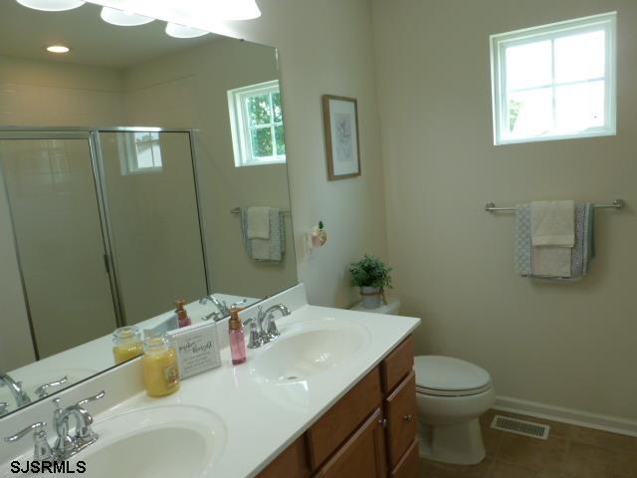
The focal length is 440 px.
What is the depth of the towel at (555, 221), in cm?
227.7
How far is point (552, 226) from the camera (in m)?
2.25
